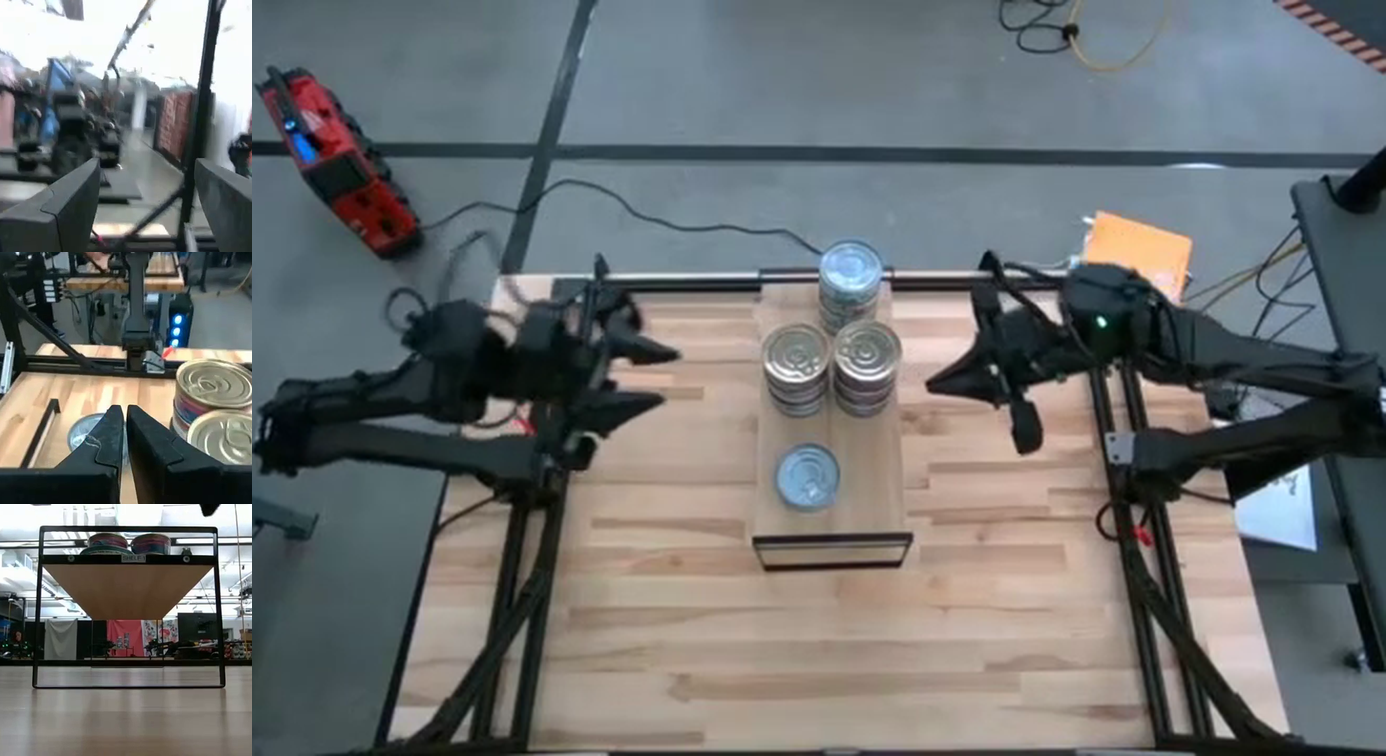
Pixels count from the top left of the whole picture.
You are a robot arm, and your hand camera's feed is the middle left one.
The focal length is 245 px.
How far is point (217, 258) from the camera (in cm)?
447.1
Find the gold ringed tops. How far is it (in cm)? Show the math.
Pixel: (217, 385)
Edges: (173, 405), (247, 370)
Apparent size = √((247 − 173)² + (405 − 370)²) = 82 px
True size ≈ 9.4 cm
Depth = focal length × true size / apparent size = 245 × 9.4 / 82 = 28.1 cm
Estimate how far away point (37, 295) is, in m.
1.907
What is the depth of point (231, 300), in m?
3.713
